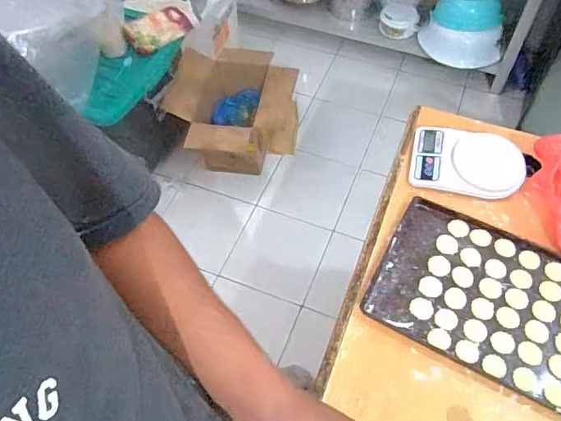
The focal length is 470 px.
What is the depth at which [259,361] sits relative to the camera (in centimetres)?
37.6

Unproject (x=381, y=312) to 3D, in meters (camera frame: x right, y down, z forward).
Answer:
(0.156, 0.156, 0.710)

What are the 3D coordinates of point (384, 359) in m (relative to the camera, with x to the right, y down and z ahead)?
(0.153, 0.219, 0.682)

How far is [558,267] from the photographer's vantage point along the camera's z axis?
2.452 feet

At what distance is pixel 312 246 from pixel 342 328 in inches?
39.22

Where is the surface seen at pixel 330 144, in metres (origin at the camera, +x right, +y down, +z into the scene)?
(0.206, -0.275, 1.915)

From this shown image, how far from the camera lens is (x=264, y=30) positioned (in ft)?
7.24

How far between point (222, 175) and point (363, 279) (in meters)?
1.13

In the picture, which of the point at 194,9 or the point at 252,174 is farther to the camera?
the point at 194,9

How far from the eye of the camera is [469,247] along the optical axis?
773 mm

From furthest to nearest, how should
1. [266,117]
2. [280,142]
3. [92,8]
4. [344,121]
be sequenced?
[344,121], [280,142], [266,117], [92,8]

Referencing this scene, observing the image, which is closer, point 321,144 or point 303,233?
point 303,233

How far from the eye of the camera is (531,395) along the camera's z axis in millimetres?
643

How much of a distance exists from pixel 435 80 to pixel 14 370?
87.62 inches

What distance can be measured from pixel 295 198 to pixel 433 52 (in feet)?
3.20

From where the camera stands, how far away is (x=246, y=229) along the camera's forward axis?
69.51 inches

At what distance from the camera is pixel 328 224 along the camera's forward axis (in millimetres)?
1675

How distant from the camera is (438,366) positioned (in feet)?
2.19

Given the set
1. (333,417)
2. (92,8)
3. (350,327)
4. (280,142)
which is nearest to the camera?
(333,417)

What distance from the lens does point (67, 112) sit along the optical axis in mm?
294

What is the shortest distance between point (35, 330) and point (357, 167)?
1679mm

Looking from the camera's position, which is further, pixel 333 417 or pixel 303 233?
pixel 303 233

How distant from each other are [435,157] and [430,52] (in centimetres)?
141.9
